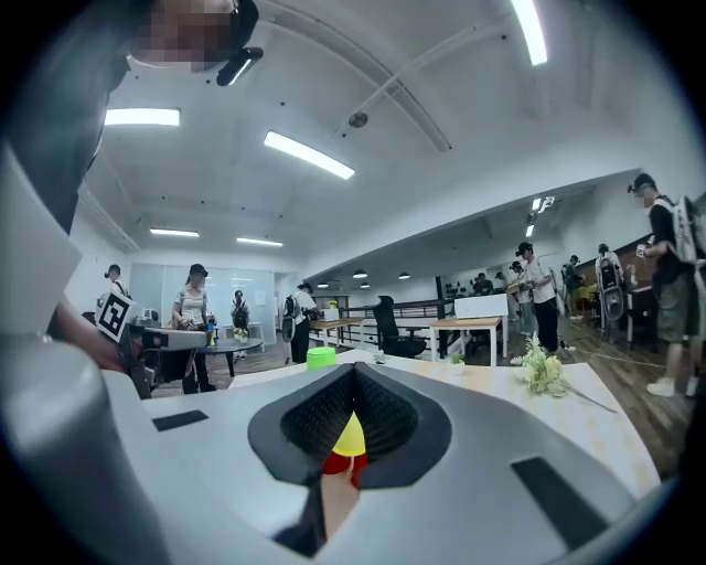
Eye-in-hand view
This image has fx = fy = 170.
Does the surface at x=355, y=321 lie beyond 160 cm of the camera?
Yep
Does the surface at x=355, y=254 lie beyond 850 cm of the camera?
Nope
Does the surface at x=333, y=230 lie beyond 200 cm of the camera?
Yep
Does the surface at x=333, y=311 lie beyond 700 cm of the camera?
Nope
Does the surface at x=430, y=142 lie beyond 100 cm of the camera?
Yep
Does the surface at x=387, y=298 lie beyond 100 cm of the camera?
Yep
